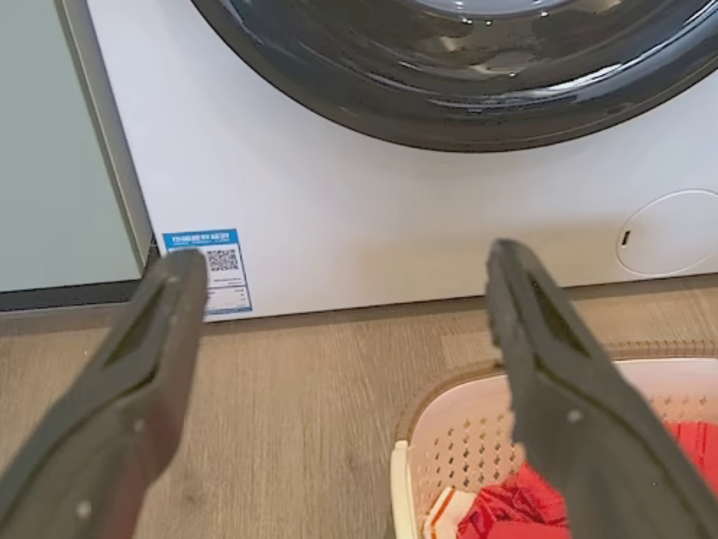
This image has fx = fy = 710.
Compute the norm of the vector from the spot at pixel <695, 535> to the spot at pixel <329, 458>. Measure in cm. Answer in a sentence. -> The spot at pixel <695, 535> and the spot at pixel <329, 458> sit about 59.4 centimetres from each other.
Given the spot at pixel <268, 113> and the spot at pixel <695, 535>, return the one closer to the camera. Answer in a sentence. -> When the spot at pixel <268, 113> and the spot at pixel <695, 535> are compared by distance to the camera, the closer is the spot at pixel <695, 535>.
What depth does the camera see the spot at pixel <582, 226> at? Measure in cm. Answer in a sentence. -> In this image, the depth of the spot at pixel <582, 226> is roughly 66.9 centimetres.
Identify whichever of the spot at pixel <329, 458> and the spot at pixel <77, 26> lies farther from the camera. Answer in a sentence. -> Of the spot at pixel <329, 458> and the spot at pixel <77, 26>, the one with the larger depth is the spot at pixel <329, 458>.
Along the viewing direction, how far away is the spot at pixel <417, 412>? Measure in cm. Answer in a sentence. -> The spot at pixel <417, 412> is at a depth of 49.2 centimetres.
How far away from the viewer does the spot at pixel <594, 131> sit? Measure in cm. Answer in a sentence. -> By my estimate, the spot at pixel <594, 131> is 54.4 centimetres from the camera.
